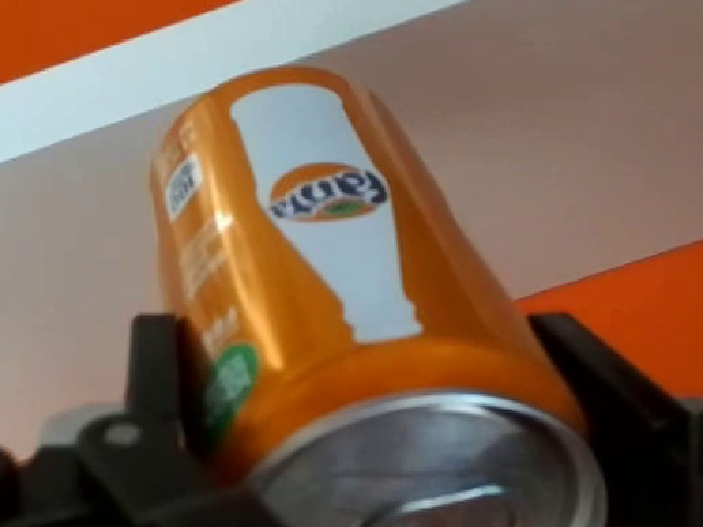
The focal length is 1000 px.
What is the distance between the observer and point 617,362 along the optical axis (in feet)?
0.503

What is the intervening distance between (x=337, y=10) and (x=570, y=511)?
157mm

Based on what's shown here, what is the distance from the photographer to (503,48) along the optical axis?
285 millimetres

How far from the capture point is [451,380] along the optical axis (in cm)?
13.2

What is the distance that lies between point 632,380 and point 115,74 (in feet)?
0.535

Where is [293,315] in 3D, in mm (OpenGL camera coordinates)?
(-8, -7, -140)

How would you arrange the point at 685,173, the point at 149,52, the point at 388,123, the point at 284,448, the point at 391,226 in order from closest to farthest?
1. the point at 284,448
2. the point at 391,226
3. the point at 388,123
4. the point at 149,52
5. the point at 685,173

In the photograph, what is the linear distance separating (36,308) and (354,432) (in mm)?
206

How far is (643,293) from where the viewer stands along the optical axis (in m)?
0.441

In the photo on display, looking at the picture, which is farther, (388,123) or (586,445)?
(388,123)

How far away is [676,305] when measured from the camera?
0.438 metres

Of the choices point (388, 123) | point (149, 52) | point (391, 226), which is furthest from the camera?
point (149, 52)

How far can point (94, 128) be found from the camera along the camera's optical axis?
0.251 meters

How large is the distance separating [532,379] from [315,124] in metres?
0.065

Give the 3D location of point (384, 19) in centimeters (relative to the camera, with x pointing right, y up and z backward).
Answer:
(0.8, 6.2, -26.0)

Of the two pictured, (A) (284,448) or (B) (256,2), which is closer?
(A) (284,448)

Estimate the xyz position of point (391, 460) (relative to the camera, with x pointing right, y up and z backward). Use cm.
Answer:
(0.5, -2.6, -13.5)

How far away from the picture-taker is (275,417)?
0.427 feet

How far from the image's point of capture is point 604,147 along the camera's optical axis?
1.153 feet

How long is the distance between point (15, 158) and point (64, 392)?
0.139 meters

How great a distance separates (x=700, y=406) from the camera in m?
0.141

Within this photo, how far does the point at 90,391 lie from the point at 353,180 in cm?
23.7
